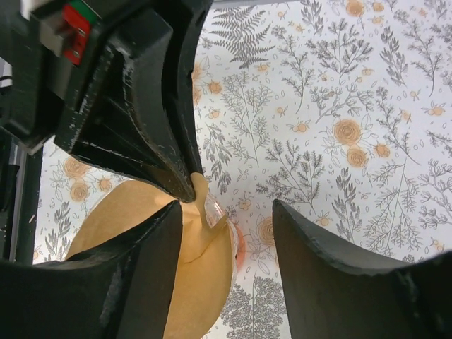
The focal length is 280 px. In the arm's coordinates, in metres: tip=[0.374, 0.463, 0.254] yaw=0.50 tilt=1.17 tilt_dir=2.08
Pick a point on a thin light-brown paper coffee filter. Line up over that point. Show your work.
Thin light-brown paper coffee filter: at (205, 265)
Going straight down, the gripper lands at: (226, 213)
Gap right in the picture ≈ -0.011 m
Gap up in the picture ≈ -0.029 m
Picture right, in the arm's axes = (cos(yaw), sin(yaw)) = (cos(0.50), sin(0.50)) = (0.878, 0.479)
Picture up, in the arm's axes = (-sin(yaw), cos(yaw)) = (-0.479, 0.878)
Move = gap right × picture right + gap up × picture up = -0.011 × (0.878, 0.479) + (-0.029) × (-0.479, 0.878) = (0.004, -0.031) m
Goal = tip + move = (0.374, 0.463) + (0.004, -0.031) = (0.378, 0.432) m
Length of the move = √(0.004² + (-0.031)²) = 0.031 m
Lined up already (within 0.02 m)? 0.031 ≥ 0.02, so no
